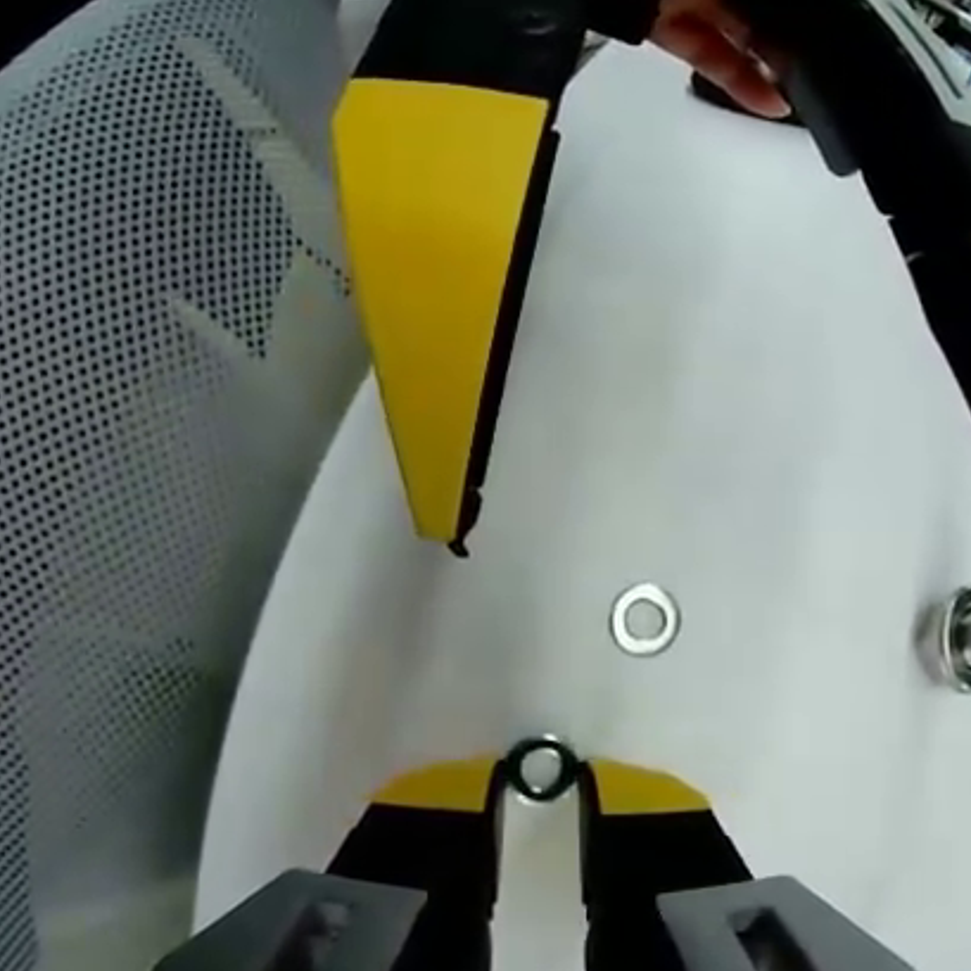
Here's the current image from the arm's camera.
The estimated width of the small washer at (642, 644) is 2 cm.
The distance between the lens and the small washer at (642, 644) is 13 cm.
